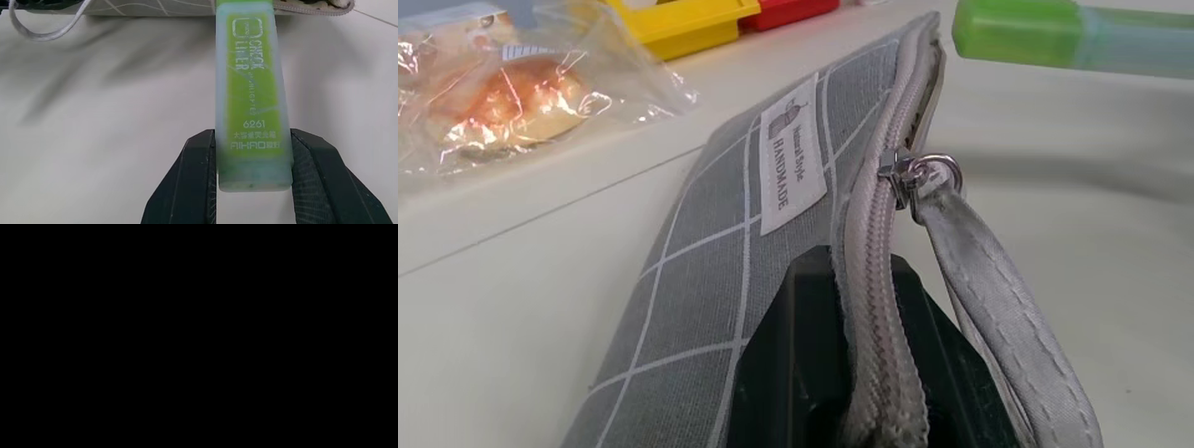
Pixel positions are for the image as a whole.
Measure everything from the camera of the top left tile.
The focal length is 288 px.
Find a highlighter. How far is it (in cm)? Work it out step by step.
Location: (248, 71)
Edge pixels: (215, 73), (280, 71)
Span in the image = sqrt((280 - 215)^2 + (73 - 71)^2) = 65 px
True span ≈ 2.2 cm
Depth = focal length * true span / span in the image = 288 * 2.2 / 65 = 9.7 cm
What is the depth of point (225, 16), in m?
0.109
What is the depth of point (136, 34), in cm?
22.2
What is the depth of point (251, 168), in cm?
8.4
